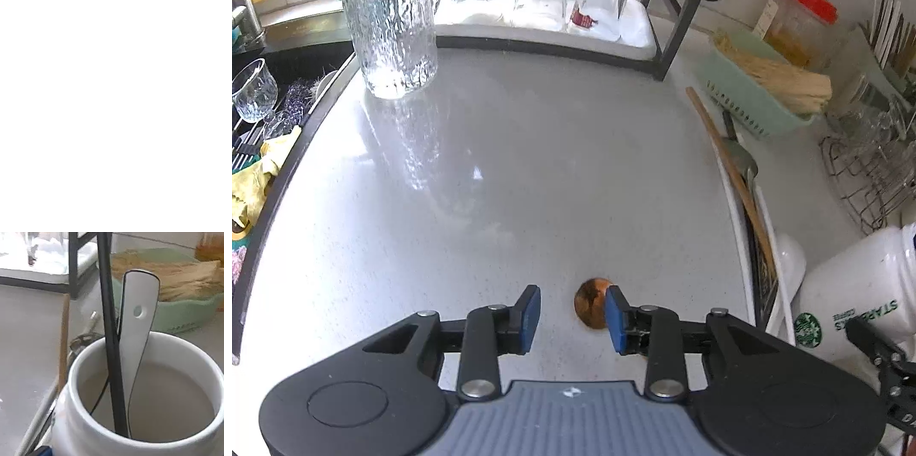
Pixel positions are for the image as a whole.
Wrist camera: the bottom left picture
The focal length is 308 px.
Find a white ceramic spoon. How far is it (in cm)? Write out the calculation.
Location: (139, 319)
Edge pixels: (125, 406), (143, 270)
Span in pixels = sqrt((143 - 125)^2 + (406 - 270)^2) = 137 px
Physical span ≈ 5.8 cm
Depth = focal length * physical span / span in pixels = 308 * 5.8 / 137 = 13.0 cm
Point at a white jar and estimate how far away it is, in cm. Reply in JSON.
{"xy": [141, 452], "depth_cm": 9.1}
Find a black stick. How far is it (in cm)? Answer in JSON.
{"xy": [105, 286], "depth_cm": 11.7}
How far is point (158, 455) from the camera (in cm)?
9.1
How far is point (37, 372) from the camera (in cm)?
29.6
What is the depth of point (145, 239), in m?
0.492
